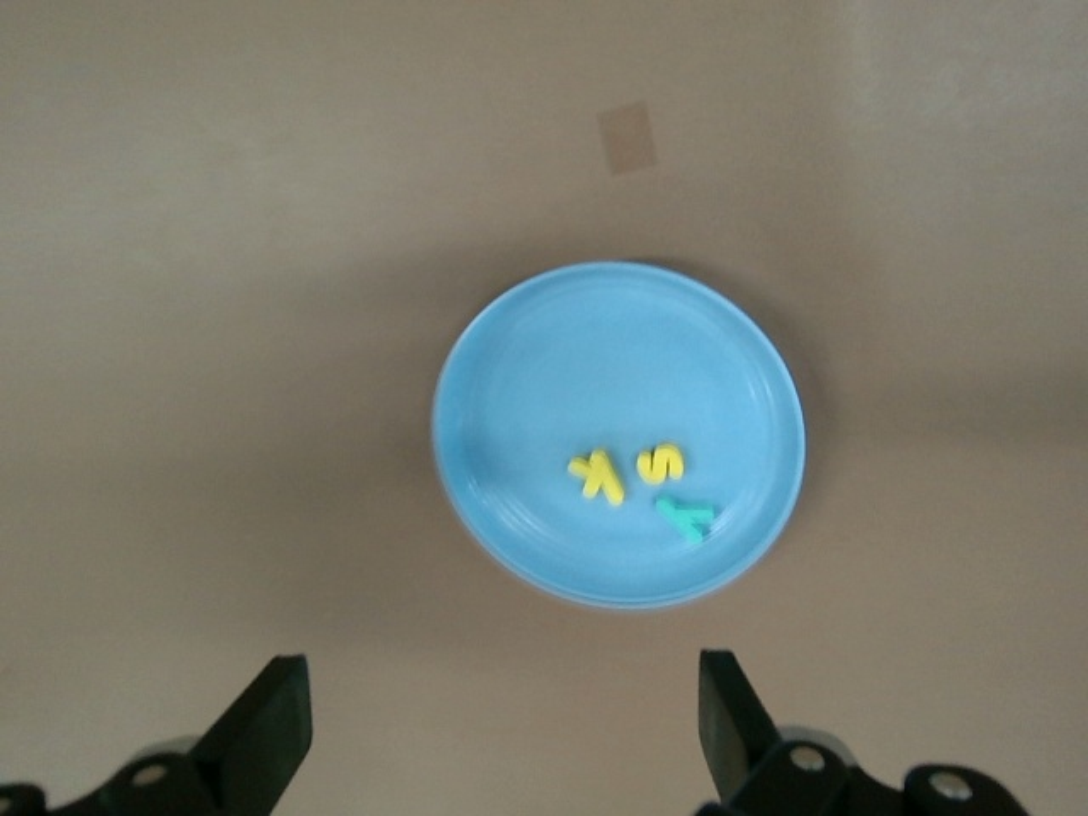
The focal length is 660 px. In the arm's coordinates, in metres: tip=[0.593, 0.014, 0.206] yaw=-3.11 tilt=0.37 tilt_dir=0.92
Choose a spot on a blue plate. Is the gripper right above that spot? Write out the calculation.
Blue plate: pixel (561, 374)
Going straight down, the gripper lands at: (620, 391)
Gap right in the picture: about -0.032 m
Gap up in the picture: about 0.008 m
Picture right, in the arm's axes = (cos(yaw), sin(yaw)) = (cos(-3.11), sin(-3.11)) = (-1.000, -0.032)
Picture up, in the arm's axes = (-sin(yaw), cos(yaw)) = (0.032, -1.000)
Move = gap right * picture right + gap up * picture up = -0.032 * (-1.000, -0.032) + 0.008 * (0.032, -1.000) = (0.032, -0.007) m
New position = tip + move = (0.593, 0.014) + (0.032, -0.007) = (0.625, 0.007) m
Length of the move = sqrt(0.032^2 + (-0.007)^2) = 0.033 m
Lined up (within 0.02 m)? 0.033 >= 0.02, so no
